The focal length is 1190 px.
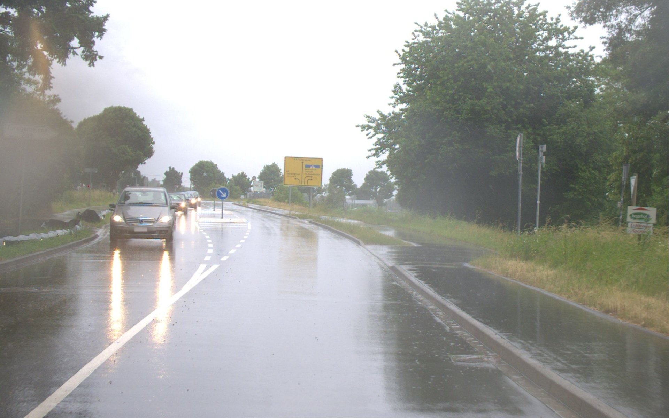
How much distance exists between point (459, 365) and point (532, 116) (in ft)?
180

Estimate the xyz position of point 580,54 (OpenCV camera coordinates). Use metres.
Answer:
(14.07, -8.47, 67.75)

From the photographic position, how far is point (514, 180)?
2763 inches

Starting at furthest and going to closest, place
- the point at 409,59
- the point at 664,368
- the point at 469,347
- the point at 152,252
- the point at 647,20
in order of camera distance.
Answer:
the point at 409,59 → the point at 647,20 → the point at 152,252 → the point at 664,368 → the point at 469,347

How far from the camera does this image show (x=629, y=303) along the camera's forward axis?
615 inches

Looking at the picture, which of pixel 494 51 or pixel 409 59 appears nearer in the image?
pixel 494 51

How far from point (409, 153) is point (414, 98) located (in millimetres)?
7536

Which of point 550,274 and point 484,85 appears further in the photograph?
point 484,85

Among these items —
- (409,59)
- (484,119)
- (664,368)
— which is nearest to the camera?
(664,368)

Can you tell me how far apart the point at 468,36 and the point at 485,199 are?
1063 centimetres

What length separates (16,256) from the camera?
23.3m

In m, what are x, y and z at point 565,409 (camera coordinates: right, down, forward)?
(1.73, 1.50, 8.83)

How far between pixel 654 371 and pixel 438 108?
44.0 m

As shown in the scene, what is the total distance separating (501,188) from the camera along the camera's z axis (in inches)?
2675

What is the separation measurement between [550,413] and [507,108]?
56.7 metres

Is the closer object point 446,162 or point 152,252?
point 152,252

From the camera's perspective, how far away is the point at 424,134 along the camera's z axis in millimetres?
66695

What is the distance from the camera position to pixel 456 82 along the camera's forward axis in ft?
231

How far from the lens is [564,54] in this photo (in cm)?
6724

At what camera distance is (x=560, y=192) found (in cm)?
6853

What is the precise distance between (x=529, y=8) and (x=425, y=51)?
6.63m

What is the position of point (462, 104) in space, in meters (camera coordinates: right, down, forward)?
(7.17, -5.49, 65.82)

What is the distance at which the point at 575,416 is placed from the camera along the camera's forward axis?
8.66 meters
